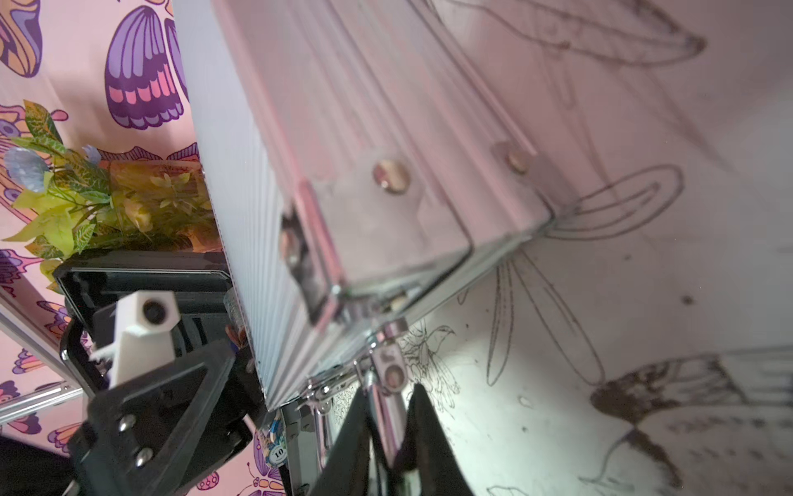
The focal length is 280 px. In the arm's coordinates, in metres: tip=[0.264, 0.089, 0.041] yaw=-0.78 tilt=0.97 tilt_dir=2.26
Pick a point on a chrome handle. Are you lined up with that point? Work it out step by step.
Chrome handle: at (389, 373)
Going straight down, the gripper lands at: (461, 358)
Offset right in the image: about 0.013 m, ignoring height (the point only appears left of the landing spot because of the viewpoint)
Offset up in the image: about 0.028 m, ignoring height (the point only appears below the landing spot because of the viewpoint)
Image right, in the arm's axes = (cos(yaw), sin(yaw)) = (cos(-0.78), sin(-0.78)) = (0.711, -0.703)
Image up, in the arm's axes = (-sin(yaw), cos(yaw)) = (0.703, 0.711)
Move = offset right * image right + offset up * image up = 0.013 * (0.711, -0.703) + 0.028 * (0.703, 0.711) = (0.029, 0.011) m
Goal = tip + move = (0.264, 0.089) + (0.029, 0.011) = (0.293, 0.100) m
Distance to move = sqrt(0.029^2 + 0.011^2) = 0.031 m
Lined up (within 0.02 m)? 0.031 >= 0.02, so no
